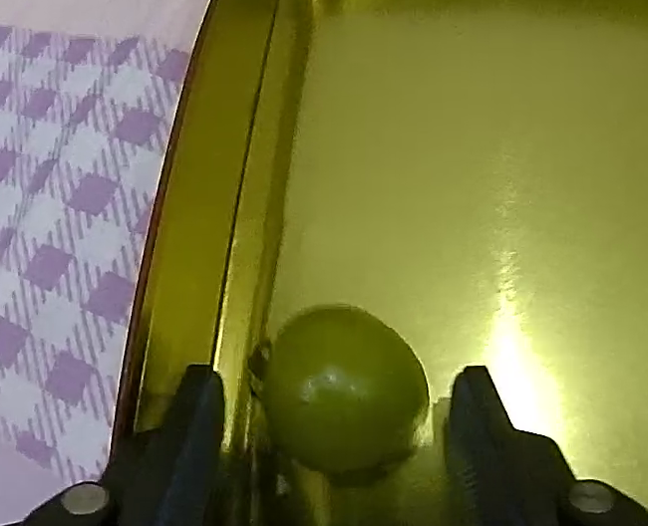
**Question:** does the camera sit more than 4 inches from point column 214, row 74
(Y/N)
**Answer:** Y

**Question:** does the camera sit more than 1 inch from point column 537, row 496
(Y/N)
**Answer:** Y

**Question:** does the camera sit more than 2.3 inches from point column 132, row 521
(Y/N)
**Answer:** Y

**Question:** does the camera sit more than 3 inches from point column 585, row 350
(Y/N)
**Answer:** Y

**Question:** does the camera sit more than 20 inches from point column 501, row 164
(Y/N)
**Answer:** N

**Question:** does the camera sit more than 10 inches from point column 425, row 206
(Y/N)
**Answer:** N

